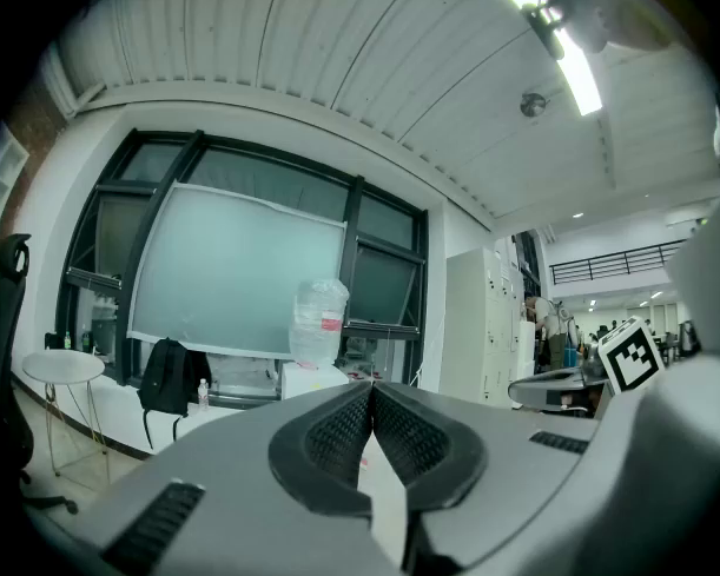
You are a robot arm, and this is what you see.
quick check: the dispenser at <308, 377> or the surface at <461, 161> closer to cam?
The dispenser at <308, 377>

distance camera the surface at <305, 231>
~148 cm

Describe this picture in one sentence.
A wide-angle view past a gripper's dark textured fingers shows an indoor room with large dark-framed windows, a black backpack, a small round table and pale lockers, with people in the background on the right.

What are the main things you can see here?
gripper, windows, backpack, round table, water jug, lockers, marker cube

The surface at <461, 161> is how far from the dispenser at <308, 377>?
~241 cm

